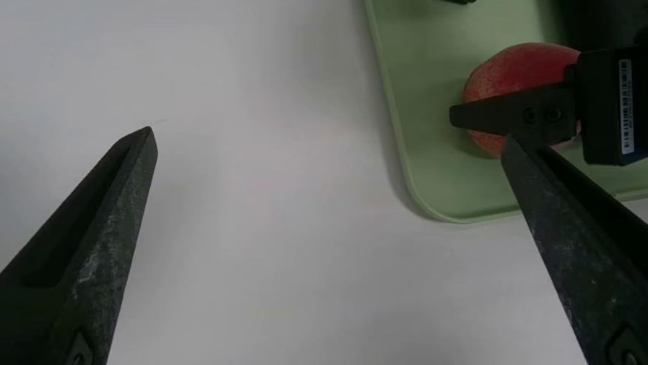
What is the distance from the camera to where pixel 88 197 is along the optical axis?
92mm

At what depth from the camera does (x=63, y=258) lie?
80mm

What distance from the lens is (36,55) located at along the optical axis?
275 mm

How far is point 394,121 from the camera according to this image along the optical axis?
1.015 feet

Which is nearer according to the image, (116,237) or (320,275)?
(116,237)

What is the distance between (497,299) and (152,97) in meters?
0.251

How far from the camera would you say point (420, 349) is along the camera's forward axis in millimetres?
286

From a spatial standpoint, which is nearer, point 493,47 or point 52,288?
point 52,288

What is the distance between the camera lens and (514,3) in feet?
1.170

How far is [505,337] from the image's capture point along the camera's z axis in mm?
299

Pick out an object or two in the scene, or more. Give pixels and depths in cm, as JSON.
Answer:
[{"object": "worktop", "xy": [46, 40], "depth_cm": 27.8}]

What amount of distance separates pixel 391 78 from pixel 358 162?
6.5 centimetres

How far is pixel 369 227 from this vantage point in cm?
29.6

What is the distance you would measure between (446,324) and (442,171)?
9.5 cm

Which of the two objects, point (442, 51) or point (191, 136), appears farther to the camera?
point (442, 51)

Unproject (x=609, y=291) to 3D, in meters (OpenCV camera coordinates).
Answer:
(0.049, 0.019, 0.085)

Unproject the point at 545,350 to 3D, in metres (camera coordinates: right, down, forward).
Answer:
(0.136, 0.104, 0.302)

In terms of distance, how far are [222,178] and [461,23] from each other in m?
0.207
